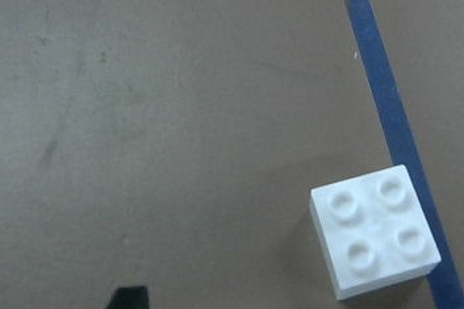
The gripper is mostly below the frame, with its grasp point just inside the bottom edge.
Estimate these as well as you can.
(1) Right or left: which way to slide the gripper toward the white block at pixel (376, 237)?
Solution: right
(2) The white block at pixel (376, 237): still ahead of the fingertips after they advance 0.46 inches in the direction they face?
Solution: Yes.
